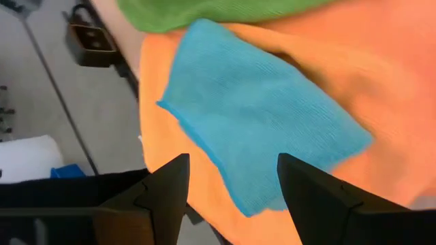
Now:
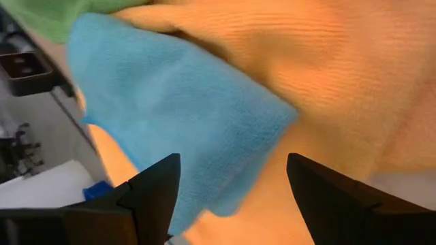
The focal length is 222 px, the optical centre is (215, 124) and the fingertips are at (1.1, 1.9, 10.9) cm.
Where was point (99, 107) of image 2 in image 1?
[182, 96]
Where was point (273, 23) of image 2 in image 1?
[373, 71]
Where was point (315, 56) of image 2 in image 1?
[398, 103]
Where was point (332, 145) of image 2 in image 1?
[395, 168]
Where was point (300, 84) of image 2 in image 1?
[379, 119]
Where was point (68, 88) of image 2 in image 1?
[125, 69]
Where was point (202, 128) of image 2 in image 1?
[286, 136]
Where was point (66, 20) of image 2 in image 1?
[164, 17]
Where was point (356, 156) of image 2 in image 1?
[412, 180]
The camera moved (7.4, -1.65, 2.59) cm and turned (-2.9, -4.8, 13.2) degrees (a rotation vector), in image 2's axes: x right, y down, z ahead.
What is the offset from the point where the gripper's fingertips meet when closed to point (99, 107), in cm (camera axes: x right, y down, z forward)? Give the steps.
Match in image 1: (182, 96)
Lens distortion: small
Without the rotation = (182, 96) rotated by (2.9, 4.8, -13.2) degrees = (194, 91)
Parallax in x = 194 - 99 = 95 px
Pixels from centre = 194 - 215 = -21 px
Depth = (focal length * move right - pixels from centre * move ahead) / parallax = (222 * 7.4 - (-21) * 2.59) / 95 = (1642.8 - (-54.39)) / 95 = 1697.19 / 95 = 17.9 cm
Right of the camera = (x - centre x) * depth / focal length = (99 - 215) * 17.9 / 222 = -9.4 cm
Down from the camera = (y - centre y) * depth / focal length = (107 - 124) * 17.9 / 222 = -1.4 cm
From the fingertips = (right, down, depth) - fingertips = (-9.4, -1.4, 17.9) - (1.1, 1.9, 10.9) = (-10.5, -3.3, 7.0) cm
Would the fingertips close on that exact spot? no
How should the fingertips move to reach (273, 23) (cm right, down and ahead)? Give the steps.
Match in image 1: (373, 71)
Lens distortion: small
Without the rotation = (373, 71) rotated by (2.9, 4.8, -13.2) degrees = (387, 15)
Parallax in x = 387 - 273 = 114 px
Pixels from centre = 387 - 215 = 172 px
Depth = (focal length * move right - pixels from centre * move ahead) / parallax = (222 * 7.4 - 172 * 2.59) / 114 = (1642.8 - 445.48) / 114 = 1197.32 / 114 = 10.5 cm
Right of the camera = (x - centre x) * depth / focal length = (273 - 215) * 10.5 / 222 = 2.7 cm
Down from the camera = (y - centre y) * depth / focal length = (23 - 124) * 10.5 / 222 = -4.8 cm
From the fingertips = (right, down, depth) - fingertips = (2.7, -4.8, 10.5) - (1.1, 1.9, 10.9) = (1.6, -6.7, -0.4) cm
Would the fingertips close on that exact spot? no
